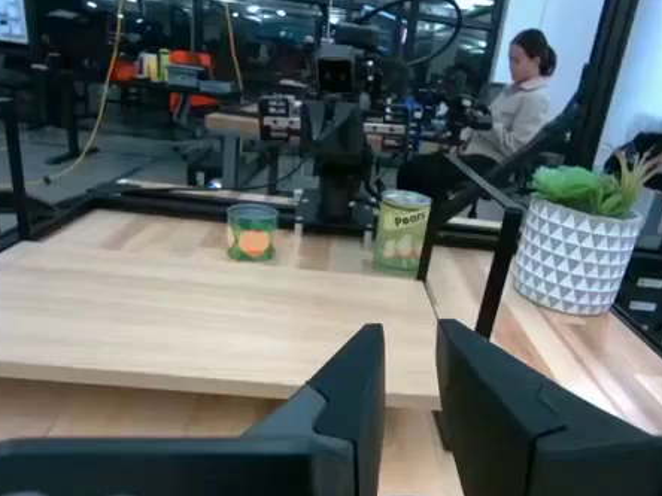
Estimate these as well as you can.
Which sits in front relative to the camera, the spot at (574, 246) or the spot at (63, 148)?
(1) the spot at (63, 148)
(2) the spot at (574, 246)
(2) the spot at (574, 246)
Distance of the spot at (272, 466) relative to the spot at (574, 246)?
(1) 23.0 inches
(2) 11.2 inches
(1) 23.0 inches
whats closer to the camera the spot at (193, 431) or the spot at (78, 175)
(1) the spot at (193, 431)
(2) the spot at (78, 175)
(1) the spot at (193, 431)
Need depth of the spot at (465, 431) from the camera.
(1) 3.2 inches
(2) 0.8 inches
(3) 1.6 inches
(1) 3.2 inches
ok so the spot at (272, 466) and the spot at (252, 32), which one is further away from the camera in this shot
(1) the spot at (252, 32)
(2) the spot at (272, 466)
(1) the spot at (252, 32)
Find the distance between the spot at (252, 32) and the spot at (193, 431).
(1) 43.5 inches
(2) 78.1 inches
(3) 140.2 inches
(4) 251.6 inches
(3) 140.2 inches
